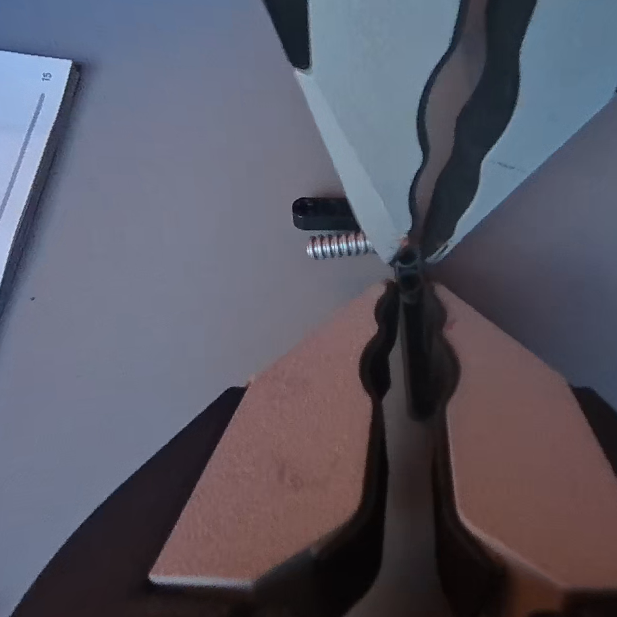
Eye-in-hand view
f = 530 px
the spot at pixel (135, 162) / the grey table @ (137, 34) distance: 5.3 cm.
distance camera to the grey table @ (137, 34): 20.8 cm.
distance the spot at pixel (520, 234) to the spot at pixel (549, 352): 4.4 cm.
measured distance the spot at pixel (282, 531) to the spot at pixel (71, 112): 17.0 cm.
